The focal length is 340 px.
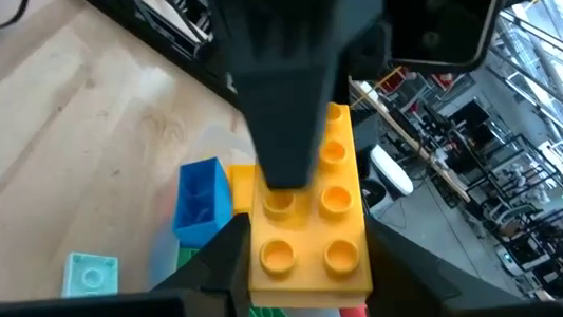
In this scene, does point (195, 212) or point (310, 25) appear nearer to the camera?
point (310, 25)

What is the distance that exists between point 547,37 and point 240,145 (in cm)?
529.6

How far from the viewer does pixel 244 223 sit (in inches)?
3.79

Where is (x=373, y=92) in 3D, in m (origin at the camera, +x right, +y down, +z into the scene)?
(0.637, -0.457, 2.395)

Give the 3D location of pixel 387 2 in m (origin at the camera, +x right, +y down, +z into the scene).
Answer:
(0.047, -0.069, 0.154)

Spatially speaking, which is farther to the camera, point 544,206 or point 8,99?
point 544,206

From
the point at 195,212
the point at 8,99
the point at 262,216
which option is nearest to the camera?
the point at 262,216

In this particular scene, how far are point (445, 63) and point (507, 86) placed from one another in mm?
5712

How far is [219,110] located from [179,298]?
0.485 metres

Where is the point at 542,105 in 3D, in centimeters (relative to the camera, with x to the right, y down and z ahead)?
(349.2, -71.3, 459.2)

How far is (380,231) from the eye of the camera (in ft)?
0.296

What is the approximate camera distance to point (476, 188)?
4.882m

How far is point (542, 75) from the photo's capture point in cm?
461.0

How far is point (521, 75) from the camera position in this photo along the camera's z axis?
479.5 centimetres

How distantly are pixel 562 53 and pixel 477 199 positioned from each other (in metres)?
2.097

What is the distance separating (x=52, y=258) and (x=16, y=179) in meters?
0.064

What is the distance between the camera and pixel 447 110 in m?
4.841

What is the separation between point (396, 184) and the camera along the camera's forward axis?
2.077 m

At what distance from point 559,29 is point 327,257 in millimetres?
5606

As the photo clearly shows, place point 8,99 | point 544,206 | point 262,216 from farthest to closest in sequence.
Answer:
1. point 544,206
2. point 8,99
3. point 262,216

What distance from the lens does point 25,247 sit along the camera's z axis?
211mm

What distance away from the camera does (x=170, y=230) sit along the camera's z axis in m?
0.299

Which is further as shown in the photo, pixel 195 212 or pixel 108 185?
pixel 108 185
